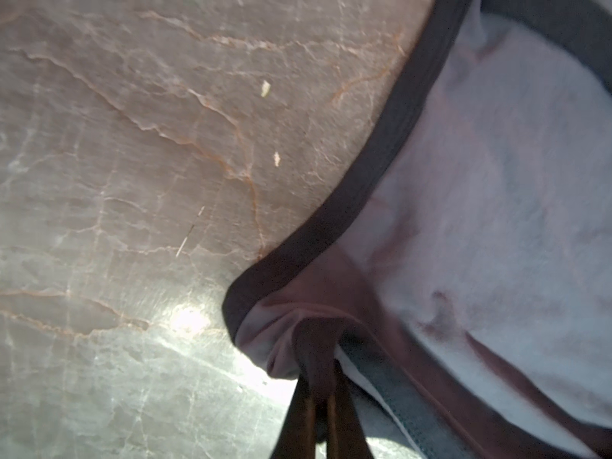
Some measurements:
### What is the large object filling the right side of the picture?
A greyish cloth with dark edging

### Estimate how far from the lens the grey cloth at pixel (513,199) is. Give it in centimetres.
approximately 12.1 cm

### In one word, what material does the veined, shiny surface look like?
Marble

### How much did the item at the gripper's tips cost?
The photo can't show what it cost, so I can't tell.

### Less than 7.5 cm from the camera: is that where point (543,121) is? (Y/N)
N

